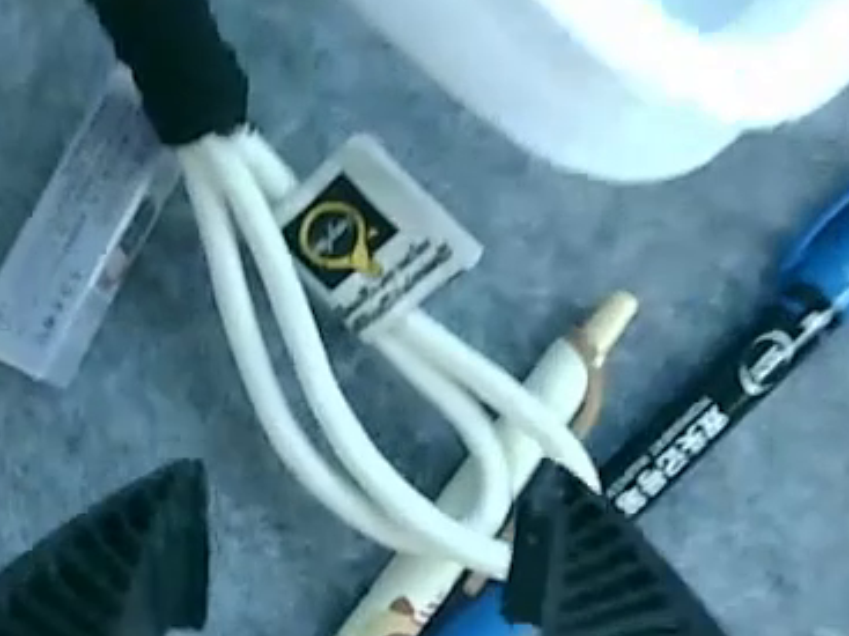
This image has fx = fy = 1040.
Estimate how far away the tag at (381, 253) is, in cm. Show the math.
Actual size ≈ 2.8 cm
Edge pixels: (308, 180), (426, 298)
Size in pixels = sqrt((426 - 308)^2 + (298 - 180)^2) = 167 px
Distance = focal length * actual size / size in pixels = 1040 * 2.8 / 167 = 17.4 cm
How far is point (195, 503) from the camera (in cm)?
12.4
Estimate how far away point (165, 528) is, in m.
0.12
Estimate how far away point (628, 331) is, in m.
0.19
